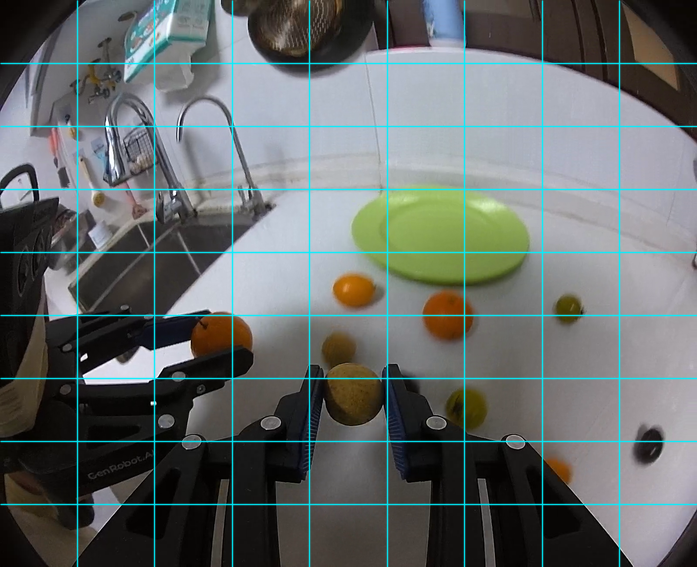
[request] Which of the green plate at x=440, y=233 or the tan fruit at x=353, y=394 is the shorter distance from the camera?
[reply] tan fruit
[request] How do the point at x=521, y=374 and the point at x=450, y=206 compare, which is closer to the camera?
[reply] point at x=521, y=374
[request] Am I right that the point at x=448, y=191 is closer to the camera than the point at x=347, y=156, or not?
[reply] Yes.
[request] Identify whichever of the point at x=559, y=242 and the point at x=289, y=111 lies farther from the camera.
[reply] point at x=289, y=111
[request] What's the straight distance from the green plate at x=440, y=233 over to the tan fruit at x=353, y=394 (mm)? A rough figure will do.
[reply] 260
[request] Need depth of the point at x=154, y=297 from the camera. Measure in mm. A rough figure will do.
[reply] 353
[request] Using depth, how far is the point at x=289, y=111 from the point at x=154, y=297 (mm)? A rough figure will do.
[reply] 403
